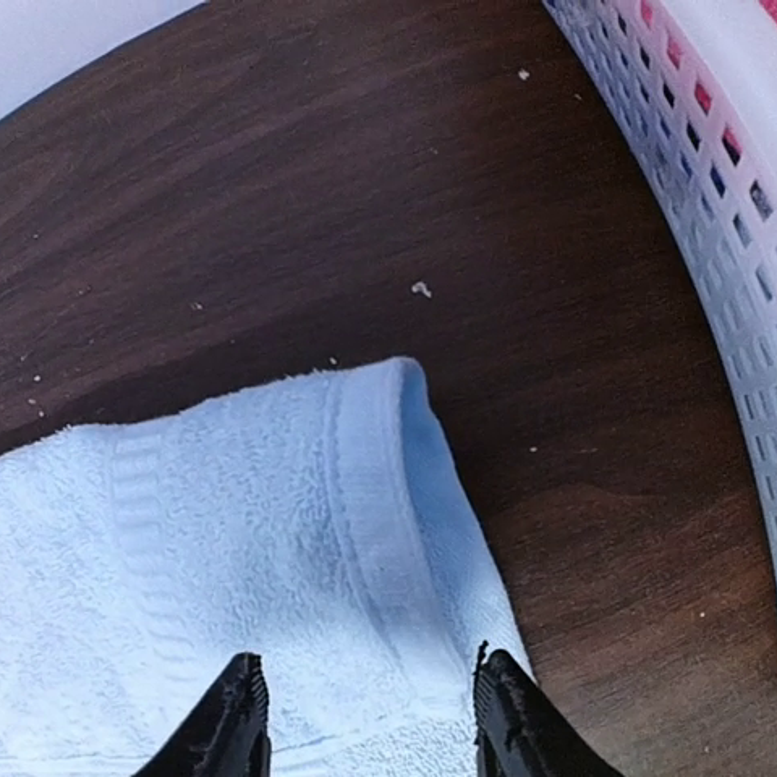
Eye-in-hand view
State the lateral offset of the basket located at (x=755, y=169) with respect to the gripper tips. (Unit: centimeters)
5.8 to the right

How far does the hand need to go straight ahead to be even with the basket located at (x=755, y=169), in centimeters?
0.9

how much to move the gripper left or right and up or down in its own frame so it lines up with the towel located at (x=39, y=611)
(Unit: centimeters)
11.3 to the left / 4.6 down

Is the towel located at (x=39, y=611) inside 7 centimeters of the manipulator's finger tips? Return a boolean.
false

